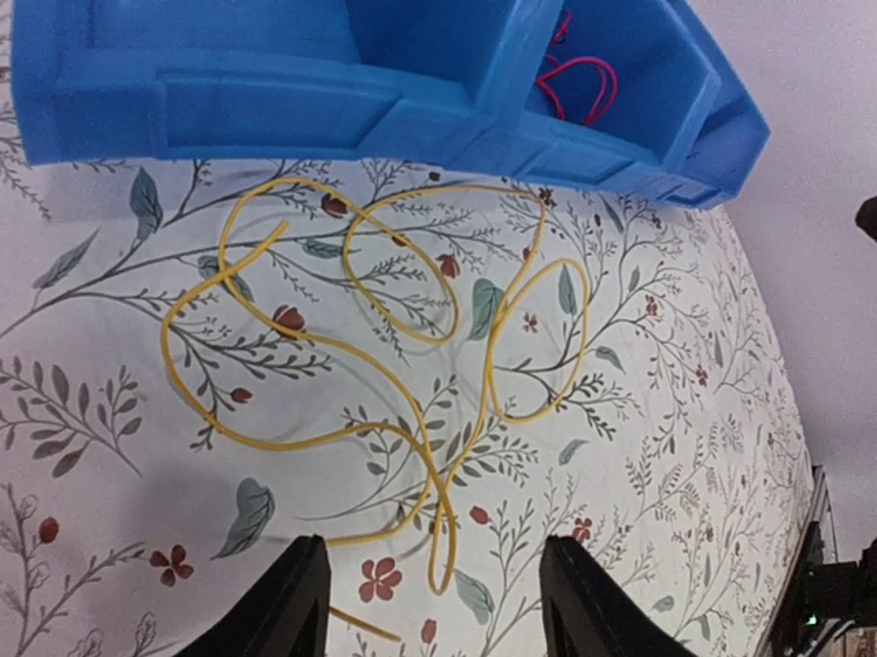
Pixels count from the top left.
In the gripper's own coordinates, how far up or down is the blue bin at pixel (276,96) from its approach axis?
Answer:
Up: 9.5 centimetres.
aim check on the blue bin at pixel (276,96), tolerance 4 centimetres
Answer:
No.
